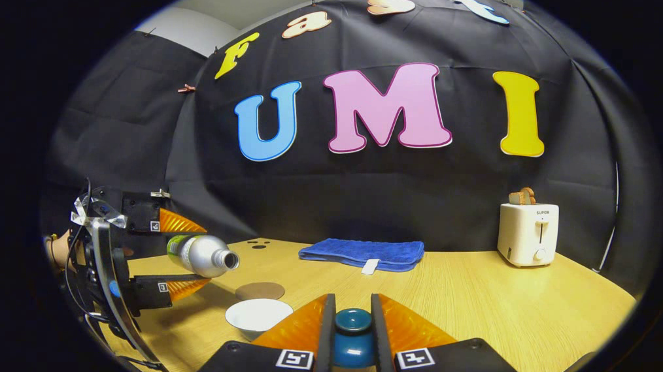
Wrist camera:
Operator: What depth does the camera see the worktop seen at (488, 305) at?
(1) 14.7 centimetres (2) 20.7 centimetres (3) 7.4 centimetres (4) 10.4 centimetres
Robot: (2)
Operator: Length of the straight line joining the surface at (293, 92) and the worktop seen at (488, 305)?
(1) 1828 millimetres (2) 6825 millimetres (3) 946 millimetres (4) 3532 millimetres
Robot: (3)
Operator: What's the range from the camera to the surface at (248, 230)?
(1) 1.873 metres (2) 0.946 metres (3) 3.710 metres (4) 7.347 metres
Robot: (2)
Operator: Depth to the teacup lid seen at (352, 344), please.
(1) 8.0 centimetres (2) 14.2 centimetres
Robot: (1)
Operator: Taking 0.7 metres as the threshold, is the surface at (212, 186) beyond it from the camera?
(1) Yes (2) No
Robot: (1)
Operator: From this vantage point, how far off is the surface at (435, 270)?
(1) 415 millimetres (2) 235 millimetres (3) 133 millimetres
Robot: (1)
